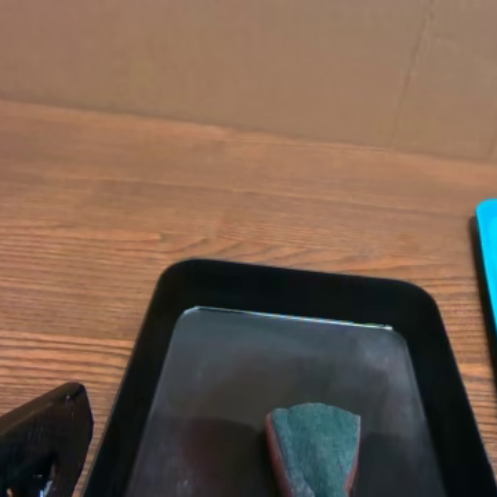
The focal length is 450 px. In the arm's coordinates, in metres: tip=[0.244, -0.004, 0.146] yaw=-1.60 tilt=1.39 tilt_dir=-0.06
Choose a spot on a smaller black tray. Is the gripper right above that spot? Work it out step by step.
Smaller black tray: at (343, 316)
Going straight down, the gripper lands: below the picture
Offset right in the picture ≈ 0.051 m
Offset up in the picture ≈ 0.180 m
Picture right, in the arm's axes = (cos(yaw), sin(yaw)) = (cos(-1.60), sin(-1.60)) = (-0.029, -1.000)
Picture up, in the arm's axes = (-sin(yaw), cos(yaw)) = (1.000, -0.029)
Move = offset right × picture right + offset up × picture up = 0.051 × (-0.029, -1.000) + 0.180 × (1.000, -0.029) = (0.179, -0.056) m
Target = tip + move = (0.244, -0.004) + (0.179, -0.056) = (0.423, -0.060) m
Length of the move = √(0.179² + (-0.056)²) = 0.188 m
Lined up (within 0.02 m)? 0.188 ≥ 0.02, so no
